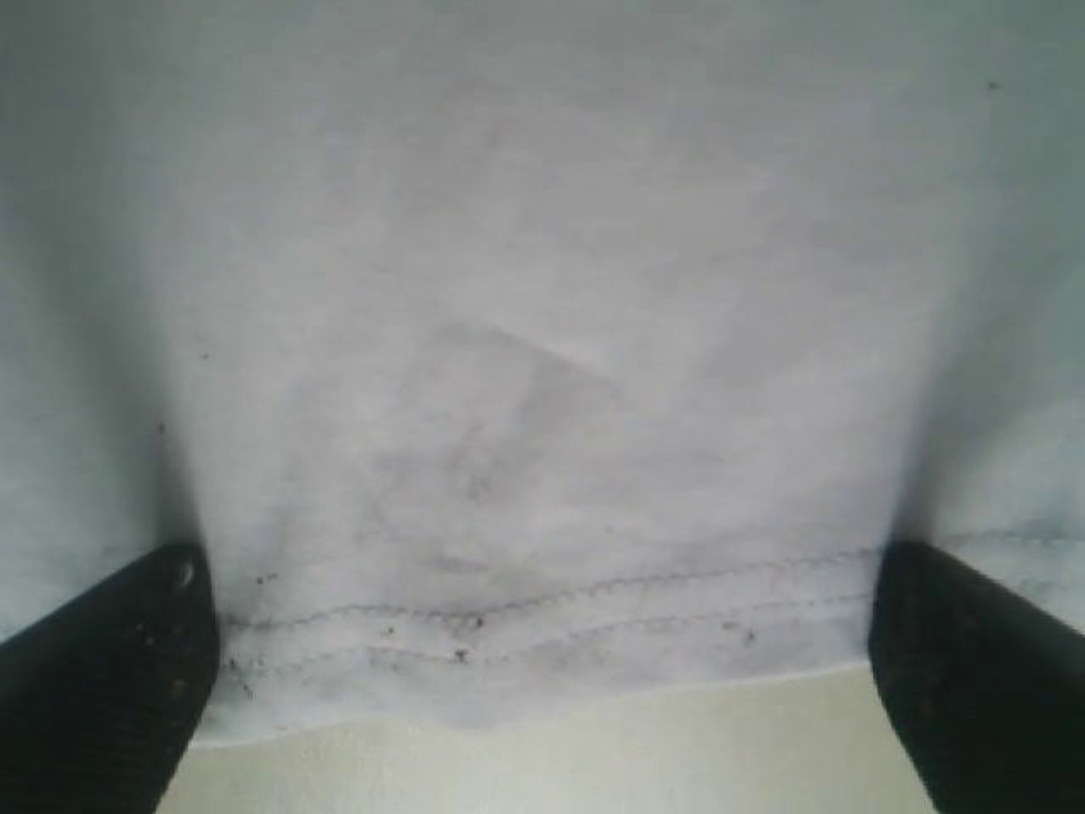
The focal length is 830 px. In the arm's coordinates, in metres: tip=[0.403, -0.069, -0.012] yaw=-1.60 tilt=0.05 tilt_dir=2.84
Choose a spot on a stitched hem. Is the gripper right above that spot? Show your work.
Stitched hem: at (543, 630)
Where the gripper would land: (550, 606)
Error right in the picture ≈ -0.001 m
Error up in the picture ≈ -0.004 m
Picture right, in the arm's axes = (cos(yaw), sin(yaw)) = (cos(-1.60), sin(-1.60)) = (-0.029, -1.000)
Picture up, in the arm's axes = (-sin(yaw), cos(yaw)) = (1.000, -0.029)
Move = error right * picture right + error up * picture up = -0.001 * (-0.029, -1.000) + (-0.004) * (1.000, -0.029) = (-0.004, 0.001) m
New position = tip + move = (0.403, -0.069) + (-0.004, 0.001) = (0.399, -0.068) m
Distance to move = sqrt((-0.004)^2 + 0.001^2) = 0.004 m
Lined up (within 0.02 m)? 0.004 < 0.02, so yes
